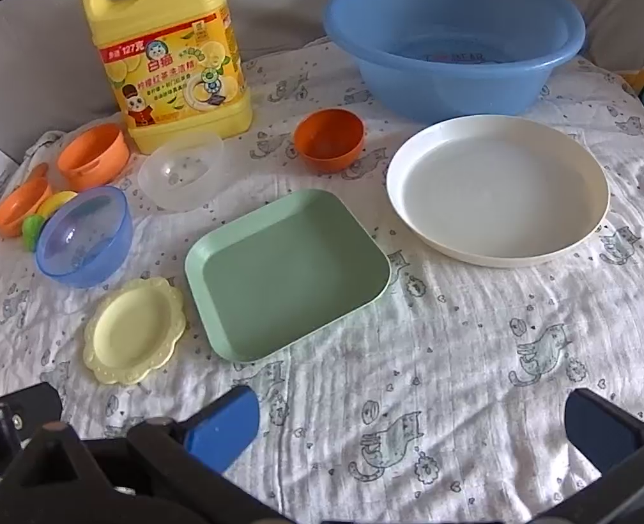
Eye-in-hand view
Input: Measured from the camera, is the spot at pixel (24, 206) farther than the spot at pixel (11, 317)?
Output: yes
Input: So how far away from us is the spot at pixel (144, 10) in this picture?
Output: approx. 405 mm
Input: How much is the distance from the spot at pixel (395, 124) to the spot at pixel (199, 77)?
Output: approx. 212 mm
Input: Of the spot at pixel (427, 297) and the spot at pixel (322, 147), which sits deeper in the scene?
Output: the spot at pixel (322, 147)
